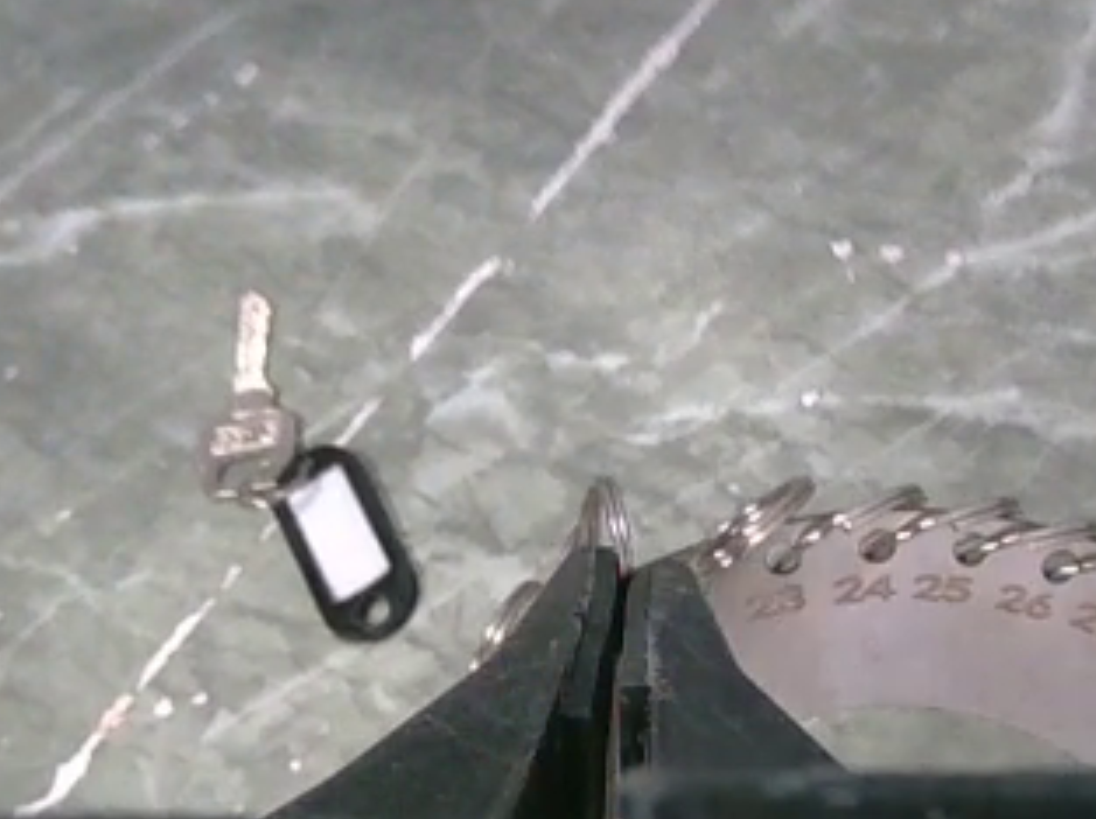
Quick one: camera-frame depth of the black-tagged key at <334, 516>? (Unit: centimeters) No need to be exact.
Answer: About 30 cm.
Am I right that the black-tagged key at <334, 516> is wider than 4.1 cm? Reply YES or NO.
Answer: NO.
